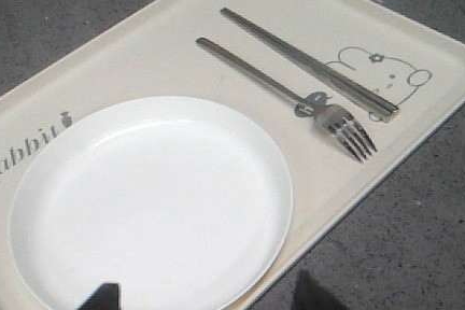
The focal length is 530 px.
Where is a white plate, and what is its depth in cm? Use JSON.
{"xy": [160, 197], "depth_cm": 36.4}
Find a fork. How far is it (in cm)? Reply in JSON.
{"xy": [335, 121], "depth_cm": 37.0}
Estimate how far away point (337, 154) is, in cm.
37.2
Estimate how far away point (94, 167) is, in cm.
38.4
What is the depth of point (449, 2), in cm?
45.3
